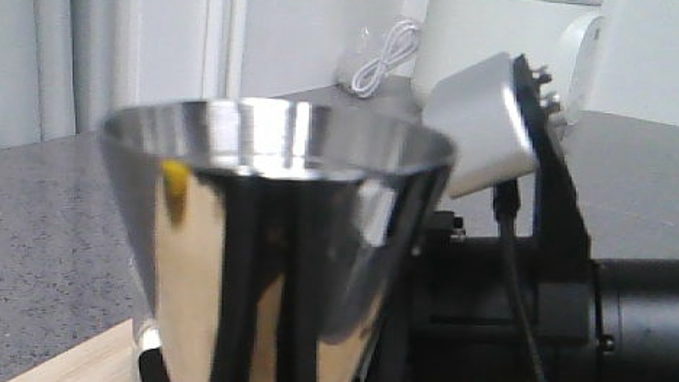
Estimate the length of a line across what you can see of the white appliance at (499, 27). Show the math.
Real size ≈ 20.9 cm
Edge pixels: (426, 18), (598, 40)
Size in pixels = √((598 − 426)² + (40 − 18)²) = 173 px
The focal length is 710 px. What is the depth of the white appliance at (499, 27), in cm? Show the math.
Depth = focal length × real size / size in pixels = 710 × 20.9 / 173 = 85.8 cm
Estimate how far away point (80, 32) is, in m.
0.710
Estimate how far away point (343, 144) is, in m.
0.113
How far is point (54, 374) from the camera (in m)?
0.300
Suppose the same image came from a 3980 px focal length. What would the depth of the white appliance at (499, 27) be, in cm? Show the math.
Depth = focal length × real size / size in pixels = 3980 × 20.9 / 173 = 480.8 cm
